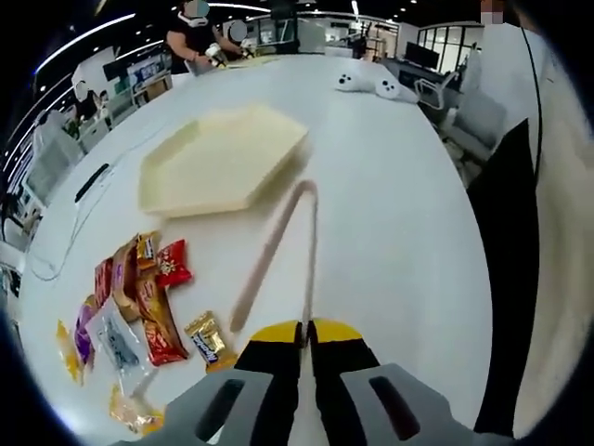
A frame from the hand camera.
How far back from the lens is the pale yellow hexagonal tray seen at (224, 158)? 22.1 centimetres
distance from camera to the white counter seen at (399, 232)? 16.4 centimetres
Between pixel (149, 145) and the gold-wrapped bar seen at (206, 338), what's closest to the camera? the gold-wrapped bar seen at (206, 338)
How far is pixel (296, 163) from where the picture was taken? 21.8 centimetres
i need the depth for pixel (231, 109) 33.9 centimetres
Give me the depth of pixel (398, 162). 22.7 centimetres
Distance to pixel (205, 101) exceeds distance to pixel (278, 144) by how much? 17.8 centimetres
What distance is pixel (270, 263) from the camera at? 14.8 centimetres
